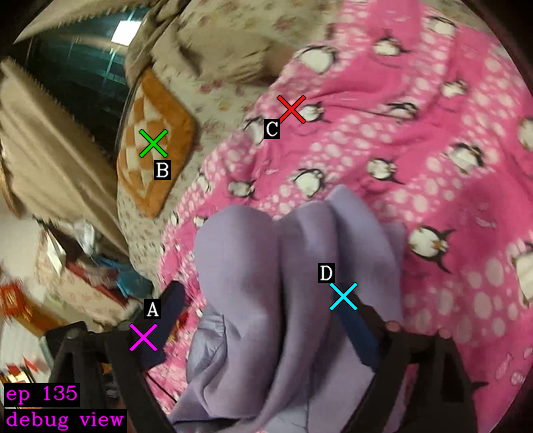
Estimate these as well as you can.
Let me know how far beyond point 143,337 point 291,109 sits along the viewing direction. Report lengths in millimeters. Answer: Roughly 215 mm
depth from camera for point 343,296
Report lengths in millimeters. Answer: Roughly 95 mm
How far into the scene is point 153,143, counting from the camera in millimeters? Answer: Roughly 428 mm
